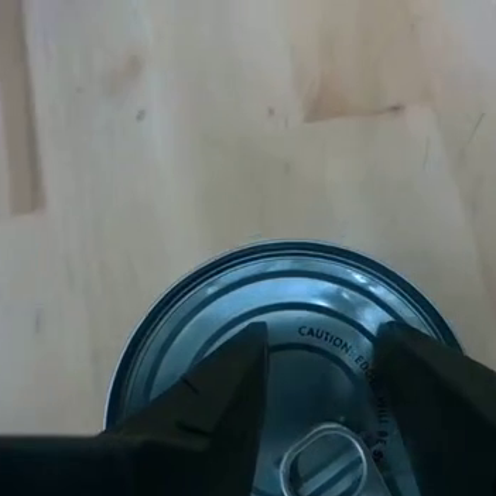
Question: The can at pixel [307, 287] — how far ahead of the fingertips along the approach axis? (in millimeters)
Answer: 9 mm along the approach axis.

